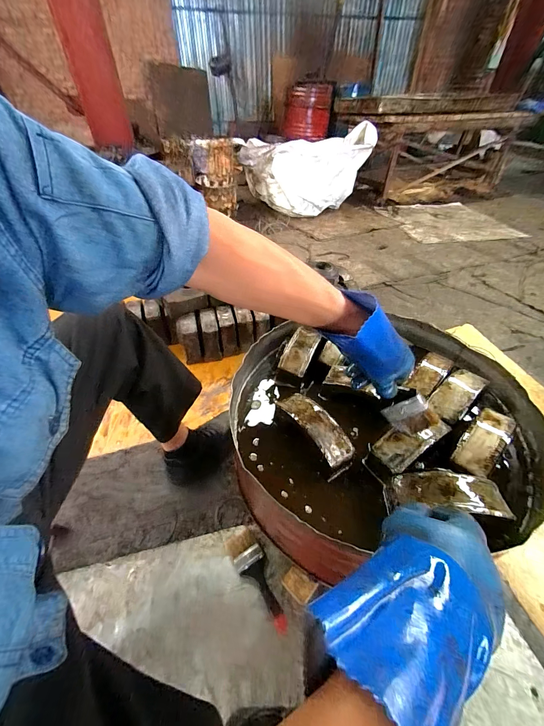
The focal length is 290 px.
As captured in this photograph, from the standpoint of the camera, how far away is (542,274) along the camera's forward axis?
1921 millimetres

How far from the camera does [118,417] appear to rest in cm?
106.6

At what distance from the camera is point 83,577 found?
67.4 centimetres

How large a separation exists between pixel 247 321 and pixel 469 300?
4.359 feet

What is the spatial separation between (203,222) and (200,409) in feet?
2.833

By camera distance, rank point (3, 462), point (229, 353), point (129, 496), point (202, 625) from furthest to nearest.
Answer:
point (229, 353) → point (129, 496) → point (202, 625) → point (3, 462)

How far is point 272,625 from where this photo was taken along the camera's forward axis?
0.609 m

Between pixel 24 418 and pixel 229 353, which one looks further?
pixel 229 353

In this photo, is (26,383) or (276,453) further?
(276,453)

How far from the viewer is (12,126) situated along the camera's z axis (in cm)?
19.2

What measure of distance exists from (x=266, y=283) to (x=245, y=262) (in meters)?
0.032

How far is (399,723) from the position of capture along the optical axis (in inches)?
5.10

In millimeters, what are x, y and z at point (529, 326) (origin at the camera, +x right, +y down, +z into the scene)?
(1301, -186, 1484)

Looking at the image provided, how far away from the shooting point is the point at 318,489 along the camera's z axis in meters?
0.504

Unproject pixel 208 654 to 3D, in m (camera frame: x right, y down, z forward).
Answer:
(-0.123, 0.566, 0.572)

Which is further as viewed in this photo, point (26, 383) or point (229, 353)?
point (229, 353)

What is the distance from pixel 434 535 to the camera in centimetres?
22.3

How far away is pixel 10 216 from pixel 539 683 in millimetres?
1040

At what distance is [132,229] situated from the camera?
9.94 inches

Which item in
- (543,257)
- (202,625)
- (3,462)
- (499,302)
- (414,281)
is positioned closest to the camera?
(3,462)

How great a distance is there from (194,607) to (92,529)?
1.128 ft

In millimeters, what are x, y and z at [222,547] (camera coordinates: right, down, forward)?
(-119, 443, 708)

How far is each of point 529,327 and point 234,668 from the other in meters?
1.810
